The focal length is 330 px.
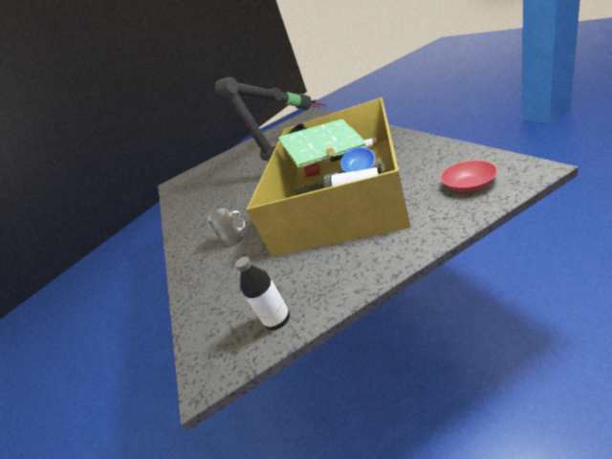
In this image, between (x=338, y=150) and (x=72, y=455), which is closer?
(x=338, y=150)

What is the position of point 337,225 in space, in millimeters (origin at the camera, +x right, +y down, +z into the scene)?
(83, -11, 879)

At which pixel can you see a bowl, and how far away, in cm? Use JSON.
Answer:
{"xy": [358, 160], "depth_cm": 109.2}

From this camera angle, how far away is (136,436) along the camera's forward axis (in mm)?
1589

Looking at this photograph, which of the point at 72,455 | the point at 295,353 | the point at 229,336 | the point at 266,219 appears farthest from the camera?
the point at 72,455

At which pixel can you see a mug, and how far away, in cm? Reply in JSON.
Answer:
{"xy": [227, 227], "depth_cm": 105.9}

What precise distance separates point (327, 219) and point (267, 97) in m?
0.785

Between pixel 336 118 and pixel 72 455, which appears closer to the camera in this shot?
pixel 336 118

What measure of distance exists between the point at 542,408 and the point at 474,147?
0.908 meters

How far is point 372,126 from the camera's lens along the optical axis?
1305 millimetres

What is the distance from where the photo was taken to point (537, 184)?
82.0cm

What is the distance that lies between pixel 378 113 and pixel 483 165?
0.496m

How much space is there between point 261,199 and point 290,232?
0.146 metres

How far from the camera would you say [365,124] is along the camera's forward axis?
4.276ft

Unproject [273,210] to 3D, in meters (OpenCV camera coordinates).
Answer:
(-0.085, -0.049, 0.875)

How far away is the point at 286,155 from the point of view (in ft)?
4.235

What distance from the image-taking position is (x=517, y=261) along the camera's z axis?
63.77 inches

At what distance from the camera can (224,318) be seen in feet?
2.722

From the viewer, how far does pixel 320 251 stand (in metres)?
0.912

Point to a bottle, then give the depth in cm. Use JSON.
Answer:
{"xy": [262, 295], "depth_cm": 68.3}
